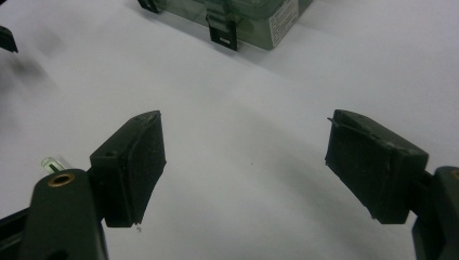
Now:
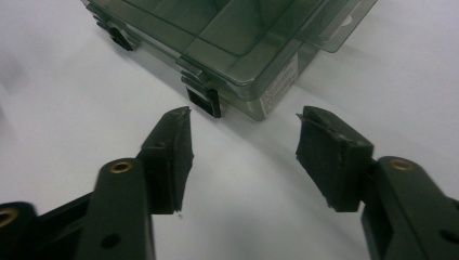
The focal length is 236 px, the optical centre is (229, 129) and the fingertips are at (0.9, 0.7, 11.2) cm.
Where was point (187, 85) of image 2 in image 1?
[211, 21]
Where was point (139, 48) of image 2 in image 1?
[164, 11]
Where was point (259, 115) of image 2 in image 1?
[268, 41]
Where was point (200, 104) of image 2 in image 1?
[221, 41]
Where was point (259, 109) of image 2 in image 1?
[268, 34]
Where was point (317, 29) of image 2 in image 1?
out of view
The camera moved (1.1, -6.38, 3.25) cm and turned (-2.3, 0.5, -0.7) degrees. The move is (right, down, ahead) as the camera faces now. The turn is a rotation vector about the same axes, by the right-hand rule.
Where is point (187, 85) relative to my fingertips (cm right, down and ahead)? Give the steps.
Match in image 1: (211, 21)
Lens distortion: small
Without the rotation = (211, 21) rotated by (2.3, -0.5, 0.7) degrees = (210, 9)
Shift in y = 9 - 85 = -76 px
Pixels from centre = 9 - 129 = -120 px
Depth = (focal length * move down - pixels from centre * move ahead) / shift = (236 * (-6.38) - (-120) * 3.25) / (-76) = (-1505.68 - (-390)) / (-76) = -1115.68 / (-76) = 14.7 cm
Right of the camera = (x - centre x) * depth / focal length = (187 - 229) * 14.7 / 236 = -2.6 cm
Down from the camera = (y - centre y) * depth / focal length = (85 - 129) * 14.7 / 236 = -2.7 cm
From the fingertips = (right, down, depth) - fingertips = (-2.6, -2.7, 14.7) - (0.9, 0.7, 11.2) = (-3.5, -3.4, 3.5) cm
Is that point where the fingertips would close? no
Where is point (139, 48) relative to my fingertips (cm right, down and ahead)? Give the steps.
Match in image 1: (164, 11)
Lens distortion: small
Without the rotation = (164, 11) rotated by (2.3, -0.5, 0.7) degrees = (162, -2)
Shift in y = -2 - 48 = -50 px
Pixels from centre = -2 - 129 = -131 px
Depth = (focal length * move down - pixels from centre * move ahead) / shift = (236 * (-6.38) - (-131) * 3.25) / (-50) = (-1505.68 - (-425.75)) / (-50) = -1079.93 / (-50) = 21.6 cm
Right of the camera = (x - centre x) * depth / focal length = (139 - 229) * 21.6 / 236 = -8.2 cm
Down from the camera = (y - centre y) * depth / focal length = (48 - 129) * 21.6 / 236 = -7.4 cm
From the fingertips = (right, down, depth) - fingertips = (-8.2, -7.4, 21.6) - (0.9, 0.7, 11.2) = (-9.1, -8.1, 10.4) cm
Is that point where the fingertips would close? no
